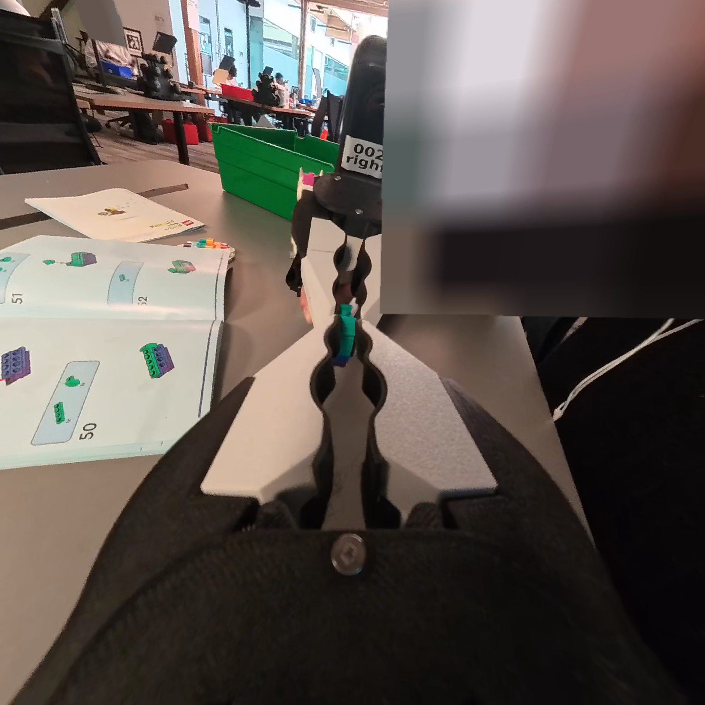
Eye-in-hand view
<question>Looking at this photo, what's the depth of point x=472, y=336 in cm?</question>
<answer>32.5 centimeters</answer>
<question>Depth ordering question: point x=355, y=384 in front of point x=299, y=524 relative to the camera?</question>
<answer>no</answer>
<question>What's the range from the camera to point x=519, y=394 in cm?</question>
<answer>26.4 centimeters</answer>
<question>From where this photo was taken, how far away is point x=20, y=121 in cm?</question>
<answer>136.4 centimeters</answer>
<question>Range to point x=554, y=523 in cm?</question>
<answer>5.8 centimeters</answer>
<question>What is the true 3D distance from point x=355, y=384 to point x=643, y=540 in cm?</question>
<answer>18.6 centimeters</answer>
